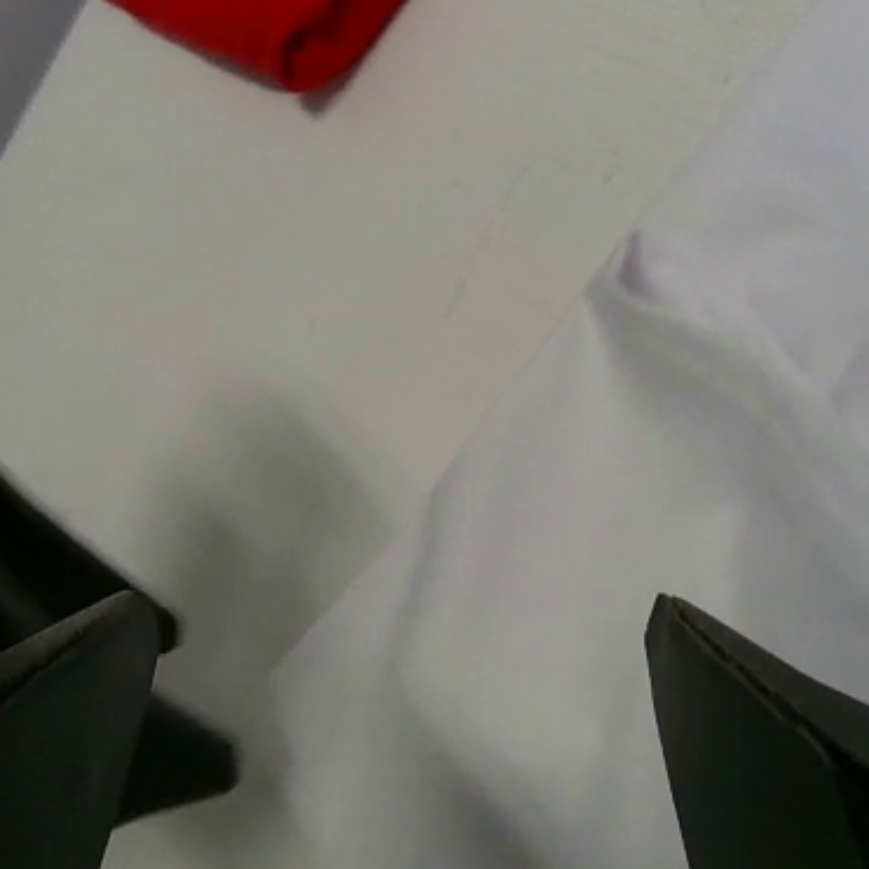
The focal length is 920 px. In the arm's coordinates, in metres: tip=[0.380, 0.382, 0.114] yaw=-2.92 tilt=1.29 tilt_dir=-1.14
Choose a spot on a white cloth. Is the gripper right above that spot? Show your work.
White cloth: at (863, 408)
Where the gripper would land: (647, 692)
Offset right in the picture ≈ 0.058 m
Offset up in the picture ≈ 0.060 m
Picture right, in the arm's axes = (cos(yaw), sin(yaw)) = (cos(-2.92), sin(-2.92)) = (-0.976, -0.220)
Picture up, in the arm's axes = (-sin(yaw), cos(yaw)) = (0.220, -0.976)
Move = offset right × picture right + offset up × picture up = 0.058 × (-0.976, -0.220) + 0.060 × (0.220, -0.976) = (-0.043, -0.071) m
New position = tip + move = (0.380, 0.382) + (-0.043, -0.071) = (0.337, 0.311) m
Length of the move = √((-0.043)² + (-0.071)²) = 0.083 m
Lined up (within 0.02 m)? 0.083 ≥ 0.02, so no
